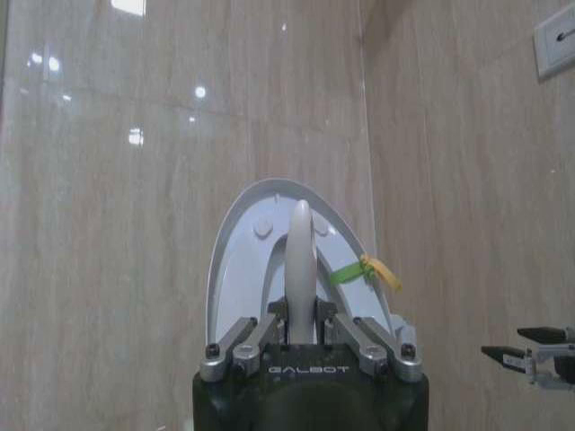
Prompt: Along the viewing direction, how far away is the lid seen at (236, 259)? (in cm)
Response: 55.7 centimetres

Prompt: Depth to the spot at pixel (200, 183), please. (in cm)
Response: 82.5 centimetres

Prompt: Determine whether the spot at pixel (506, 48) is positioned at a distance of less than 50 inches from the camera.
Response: yes

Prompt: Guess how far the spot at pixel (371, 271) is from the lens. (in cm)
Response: 61.7 centimetres

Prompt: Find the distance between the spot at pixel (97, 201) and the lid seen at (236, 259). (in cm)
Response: 40.9 centimetres

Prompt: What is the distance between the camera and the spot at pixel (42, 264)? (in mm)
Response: 648 millimetres

